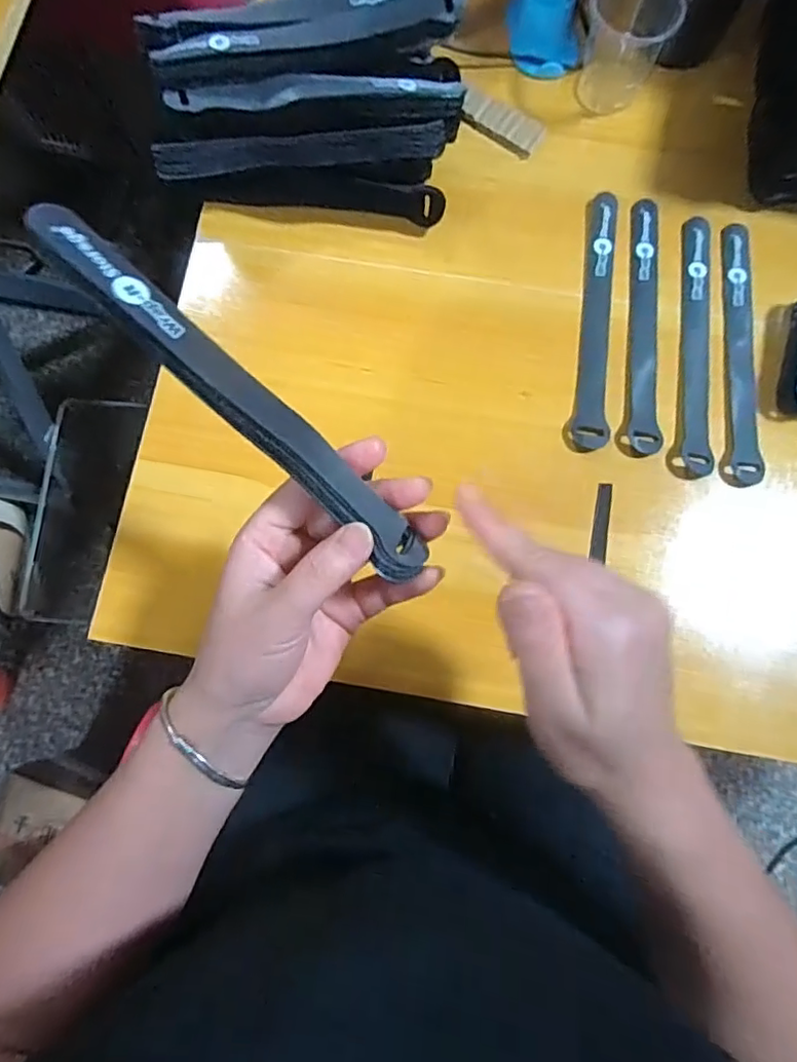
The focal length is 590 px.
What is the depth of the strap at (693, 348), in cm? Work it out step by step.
Endpoints: (686, 220), (691, 480)
Real span ~ 18.4 cm
Span in pixels = sqrt((691 - 686)**2 + (480 - 220)**2) = 260 px
Depth = focal length * real span / span in pixels = 590 * 18.4 / 260 = 41.8 cm
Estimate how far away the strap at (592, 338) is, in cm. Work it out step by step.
Endpoints: (595, 196), (587, 452)
Real span ~ 18.3 cm
Span in pixels = sqrt((595 - 587)**2 + (452 - 196)**2) = 256 px
Depth = focal length * real span / span in pixels = 590 * 18.3 / 256 = 42.2 cm
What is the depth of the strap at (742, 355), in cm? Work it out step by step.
Endpoints: (739, 224), (744, 487)
Real span ~ 18.7 cm
Span in pixels = sqrt((744 - 739)**2 + (487 - 224)**2) = 263 px
Depth = focal length * real span / span in pixels = 590 * 18.7 / 263 = 42.0 cm
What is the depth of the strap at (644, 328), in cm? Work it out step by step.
Endpoints: (642, 200), (640, 457)
Real span ~ 18.4 cm
Span in pixels = sqrt((642 - 640)**2 + (457 - 200)**2) = 257 px
Depth = focal length * real span / span in pixels = 590 * 18.4 / 257 = 42.2 cm
